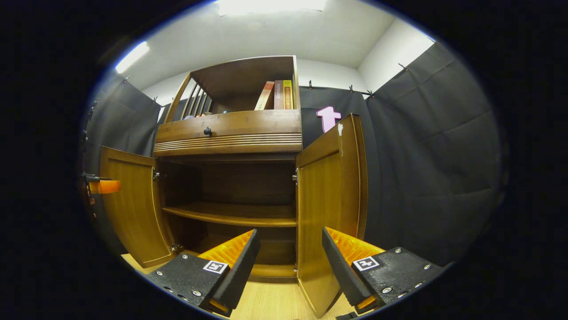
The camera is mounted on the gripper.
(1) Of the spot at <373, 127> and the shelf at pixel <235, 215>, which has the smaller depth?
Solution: Looks like the shelf at pixel <235, 215>.
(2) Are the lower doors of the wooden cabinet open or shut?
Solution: Both of the lower doors are open.
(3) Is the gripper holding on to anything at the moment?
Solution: No, it's empty.
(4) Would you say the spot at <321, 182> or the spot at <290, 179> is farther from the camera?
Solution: The spot at <290, 179>, it's more distant.
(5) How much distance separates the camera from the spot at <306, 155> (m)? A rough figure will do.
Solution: The depth is 0.32 m.
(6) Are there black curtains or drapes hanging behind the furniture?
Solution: Yes, there are.
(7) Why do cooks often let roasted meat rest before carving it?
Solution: Resting helps the meat hold on to its juices so that less runs out when it is cut.
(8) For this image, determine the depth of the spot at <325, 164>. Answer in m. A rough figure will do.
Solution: The depth is 0.21 m.
